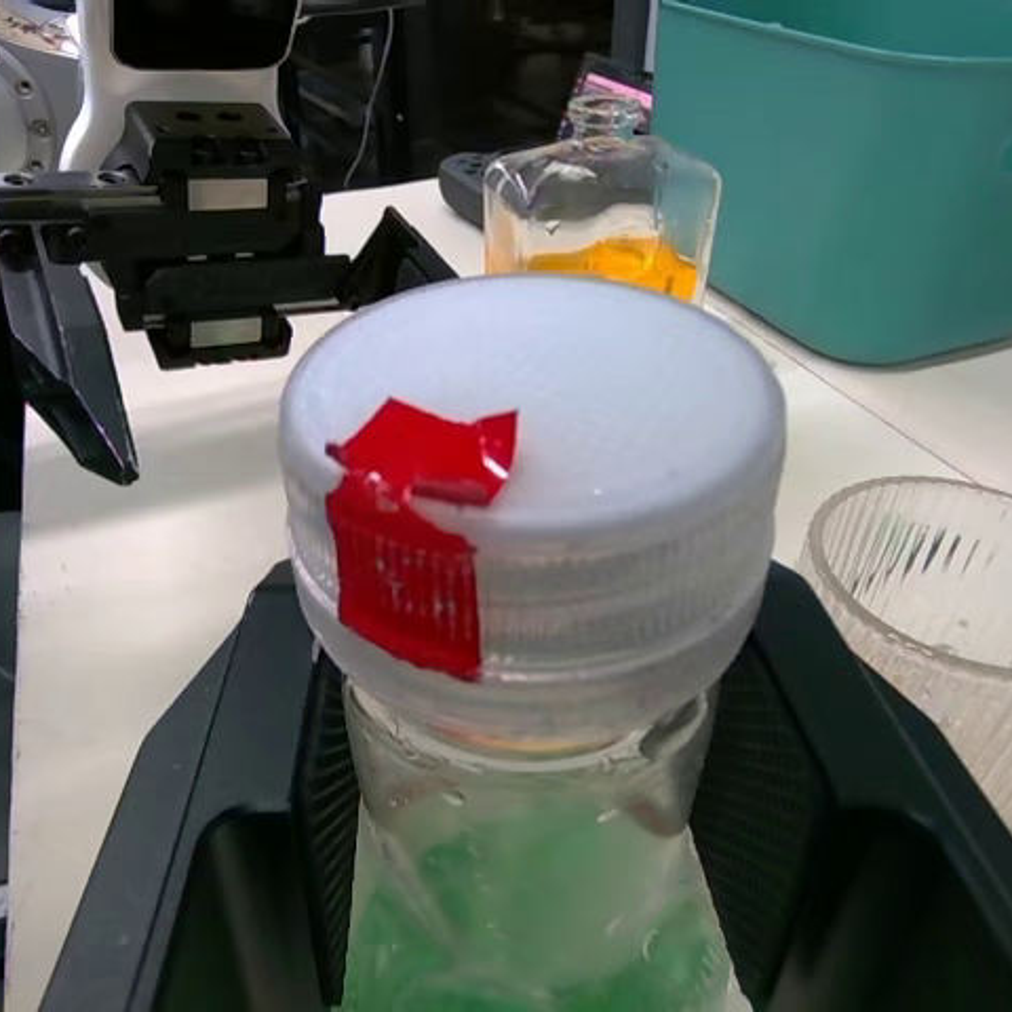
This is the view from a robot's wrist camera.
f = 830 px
> For the white cap, is its width over 1 centimeter?
yes
> Tell which is farther away: the white cap or the bottle at (606,201). Use a full sentence.
From the camera's viewpoint, the farther of the white cap and the bottle at (606,201) is the bottle.
